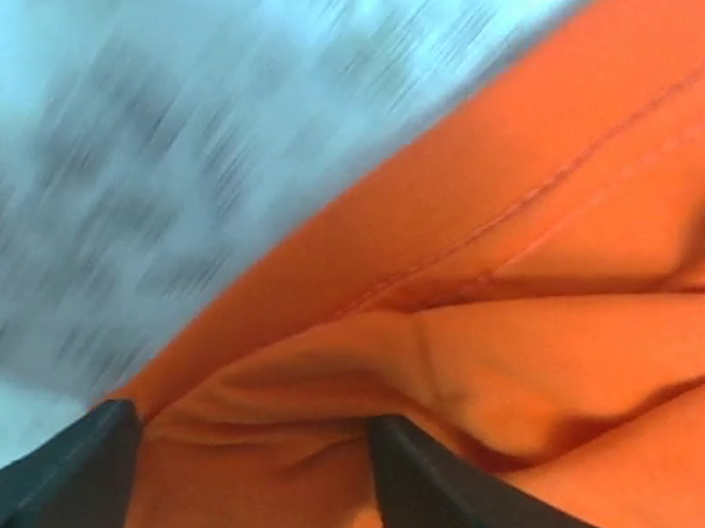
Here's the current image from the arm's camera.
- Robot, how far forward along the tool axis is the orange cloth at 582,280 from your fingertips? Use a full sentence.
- Moving straight along its axis, the tool tip reaches the level of the orange cloth at 582,280 after 1.0 cm.
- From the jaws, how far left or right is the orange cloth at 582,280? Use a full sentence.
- The left/right displacement of the orange cloth at 582,280 relative to the tool tip is 6.3 cm right.
